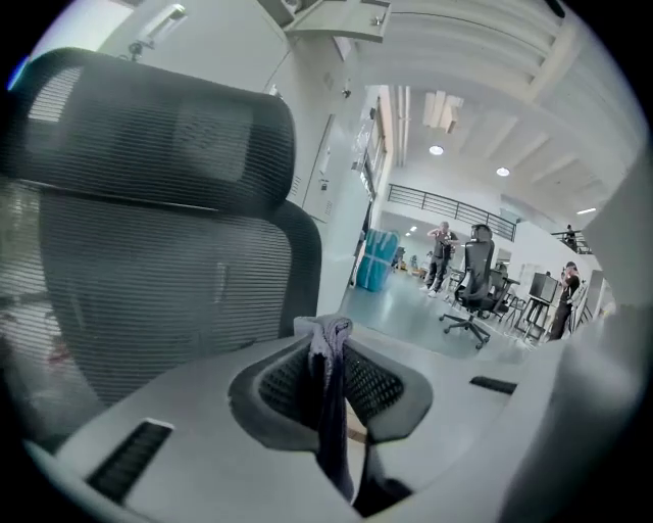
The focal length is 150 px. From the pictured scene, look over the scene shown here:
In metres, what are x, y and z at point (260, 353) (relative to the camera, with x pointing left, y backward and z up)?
(0.033, -0.070, -0.049)

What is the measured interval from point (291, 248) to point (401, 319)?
1.706 m

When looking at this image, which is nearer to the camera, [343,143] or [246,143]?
[246,143]

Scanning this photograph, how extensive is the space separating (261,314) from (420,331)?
1.649m

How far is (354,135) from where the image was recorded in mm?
757

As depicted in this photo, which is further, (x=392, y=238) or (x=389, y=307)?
(x=392, y=238)

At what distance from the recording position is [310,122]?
1.405 ft

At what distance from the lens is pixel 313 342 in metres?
0.093

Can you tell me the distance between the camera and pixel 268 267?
8.68 inches

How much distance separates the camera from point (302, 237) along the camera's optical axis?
248 millimetres

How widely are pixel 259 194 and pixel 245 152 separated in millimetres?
52

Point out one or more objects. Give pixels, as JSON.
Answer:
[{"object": "greyish cloth", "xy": [332, 410]}, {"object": "padded headrest", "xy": [154, 134]}]

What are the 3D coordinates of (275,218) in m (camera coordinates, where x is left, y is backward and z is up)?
(0.067, -0.210, 0.057)

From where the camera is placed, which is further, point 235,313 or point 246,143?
point 235,313

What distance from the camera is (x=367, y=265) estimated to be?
2.264m

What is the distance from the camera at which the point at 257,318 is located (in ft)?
0.672

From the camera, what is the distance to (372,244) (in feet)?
7.245

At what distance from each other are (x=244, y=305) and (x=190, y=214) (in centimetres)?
13.4
